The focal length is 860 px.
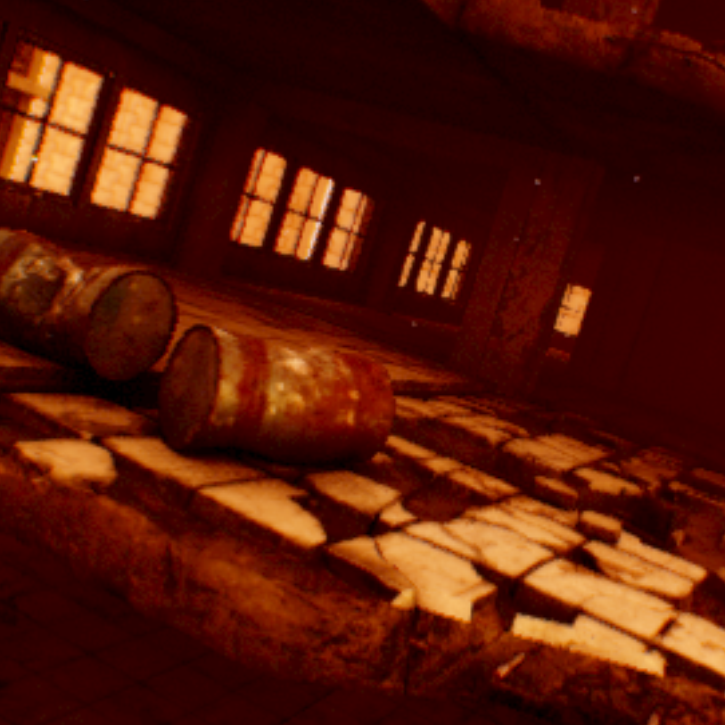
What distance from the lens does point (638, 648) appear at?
2910 mm

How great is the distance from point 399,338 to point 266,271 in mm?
2943

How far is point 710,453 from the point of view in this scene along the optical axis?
897 cm

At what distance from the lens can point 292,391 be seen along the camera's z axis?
3.75 meters

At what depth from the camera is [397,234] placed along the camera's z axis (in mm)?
15742

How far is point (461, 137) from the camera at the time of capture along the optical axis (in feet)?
32.0

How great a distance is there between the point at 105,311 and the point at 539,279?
6.08m

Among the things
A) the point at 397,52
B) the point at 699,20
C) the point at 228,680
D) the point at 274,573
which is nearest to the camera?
the point at 274,573

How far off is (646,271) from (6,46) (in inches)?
372

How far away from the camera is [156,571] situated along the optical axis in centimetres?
310

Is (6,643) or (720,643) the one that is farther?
(6,643)

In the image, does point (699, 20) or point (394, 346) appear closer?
point (394, 346)

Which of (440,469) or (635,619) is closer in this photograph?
(635,619)

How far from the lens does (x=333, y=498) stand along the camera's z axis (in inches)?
147

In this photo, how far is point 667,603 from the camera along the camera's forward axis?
3.47 m

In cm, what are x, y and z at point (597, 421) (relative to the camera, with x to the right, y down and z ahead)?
(261, 64, 908)

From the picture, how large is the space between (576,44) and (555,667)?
4.31m

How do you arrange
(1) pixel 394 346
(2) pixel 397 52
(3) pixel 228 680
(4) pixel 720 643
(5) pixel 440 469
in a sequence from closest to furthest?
(4) pixel 720 643 → (5) pixel 440 469 → (2) pixel 397 52 → (3) pixel 228 680 → (1) pixel 394 346

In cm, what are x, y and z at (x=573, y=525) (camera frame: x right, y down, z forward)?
(112, 84, 434)

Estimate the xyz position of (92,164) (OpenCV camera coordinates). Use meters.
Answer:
(-2.92, -2.24, 10.13)

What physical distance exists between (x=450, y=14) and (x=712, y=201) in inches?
172

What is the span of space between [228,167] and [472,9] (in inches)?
232

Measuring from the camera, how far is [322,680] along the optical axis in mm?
2915
